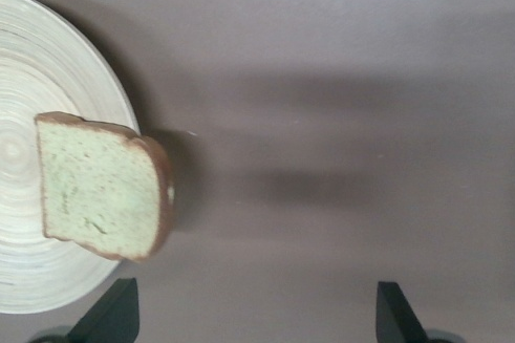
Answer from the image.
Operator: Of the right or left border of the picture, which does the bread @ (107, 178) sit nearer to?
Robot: Left
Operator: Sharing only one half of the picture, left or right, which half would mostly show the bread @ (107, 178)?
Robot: Left
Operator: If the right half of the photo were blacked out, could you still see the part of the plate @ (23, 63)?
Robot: Yes
